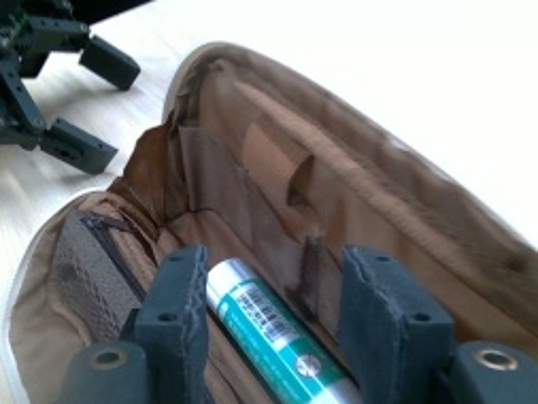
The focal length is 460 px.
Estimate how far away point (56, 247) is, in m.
0.21
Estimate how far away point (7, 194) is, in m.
0.29
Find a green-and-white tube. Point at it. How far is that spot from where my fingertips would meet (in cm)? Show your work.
Where the fingertips would meet: at (271, 281), depth: about 11.2 cm
Green-and-white tube: at (309, 383), depth: about 15.9 cm
Ahead = object depth - fingertip depth = 15.9 - 11.2 = 4.7 cm
Right of the fingertips: about 1.7 cm
Down from the fingertips: about 3.8 cm
Total distance = sqrt(ahead^2 + right^2 + down^2) = sqrt(4.7^2 + 1.7^2 + 3.8^2) = 6.3 cm
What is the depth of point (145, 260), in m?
0.18
